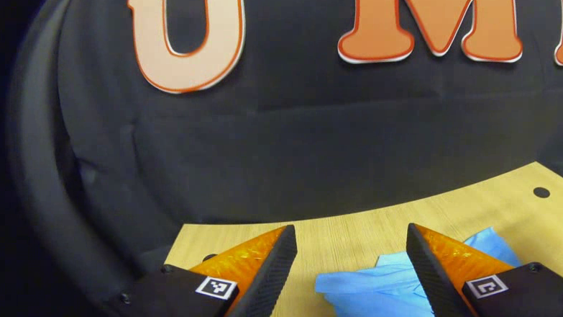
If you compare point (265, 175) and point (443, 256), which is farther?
point (265, 175)

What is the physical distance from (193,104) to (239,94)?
0.338 ft

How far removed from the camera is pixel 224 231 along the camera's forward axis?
0.573m

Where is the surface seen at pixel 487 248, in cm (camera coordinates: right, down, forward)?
(37.0, 22.1, 27.8)

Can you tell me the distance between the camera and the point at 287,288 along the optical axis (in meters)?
0.378

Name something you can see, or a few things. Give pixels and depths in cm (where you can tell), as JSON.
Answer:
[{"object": "wooden table", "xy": [343, 228], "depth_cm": 49.2}, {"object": "light blue shirt", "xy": [379, 315]}]

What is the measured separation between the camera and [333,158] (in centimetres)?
40.9

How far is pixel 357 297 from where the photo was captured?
12.17 inches

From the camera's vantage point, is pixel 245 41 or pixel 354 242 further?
pixel 354 242

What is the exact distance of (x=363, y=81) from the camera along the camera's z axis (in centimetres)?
31.4

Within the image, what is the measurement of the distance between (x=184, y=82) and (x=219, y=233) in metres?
0.416

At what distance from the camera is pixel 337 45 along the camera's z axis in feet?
0.947

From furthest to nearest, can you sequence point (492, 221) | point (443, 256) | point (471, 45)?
point (492, 221) → point (471, 45) → point (443, 256)

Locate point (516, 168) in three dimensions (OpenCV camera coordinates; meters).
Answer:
(0.686, 0.065, 0.419)

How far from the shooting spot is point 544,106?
23.5cm

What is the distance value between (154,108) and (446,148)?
615 mm

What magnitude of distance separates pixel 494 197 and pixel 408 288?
362 mm

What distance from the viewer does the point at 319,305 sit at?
32.5cm
